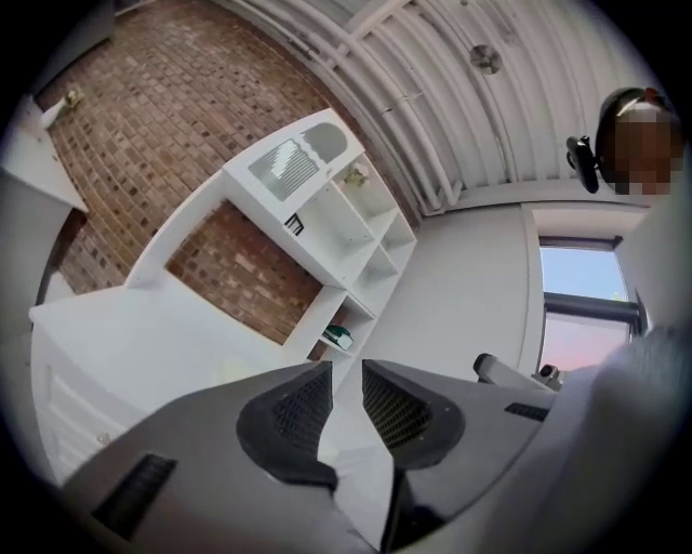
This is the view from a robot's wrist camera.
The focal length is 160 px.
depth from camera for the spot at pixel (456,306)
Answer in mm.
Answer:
965 mm
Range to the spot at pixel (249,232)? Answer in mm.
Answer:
769 mm
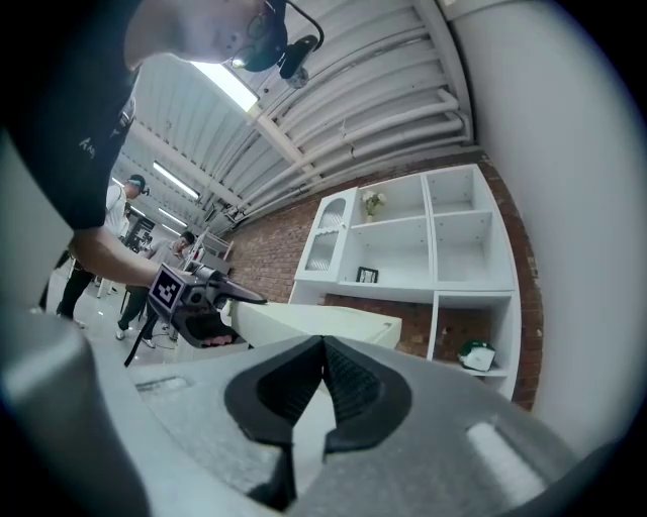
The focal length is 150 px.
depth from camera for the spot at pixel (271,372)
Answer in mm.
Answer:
62 mm
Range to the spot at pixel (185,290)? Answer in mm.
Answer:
176 mm
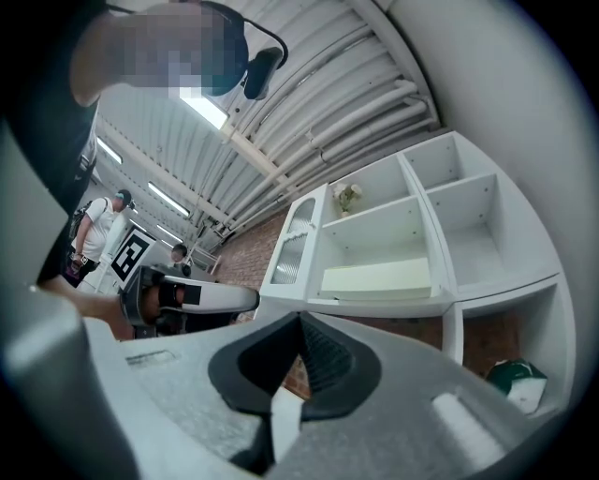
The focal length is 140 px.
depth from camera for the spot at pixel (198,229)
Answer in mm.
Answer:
4006 mm
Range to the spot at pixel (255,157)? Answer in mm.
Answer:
1661 mm
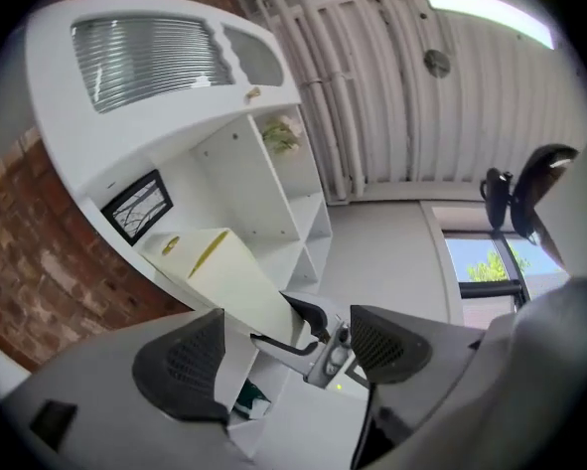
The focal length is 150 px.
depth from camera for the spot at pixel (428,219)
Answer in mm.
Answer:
1083 mm
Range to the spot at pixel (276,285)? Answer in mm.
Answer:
411 mm
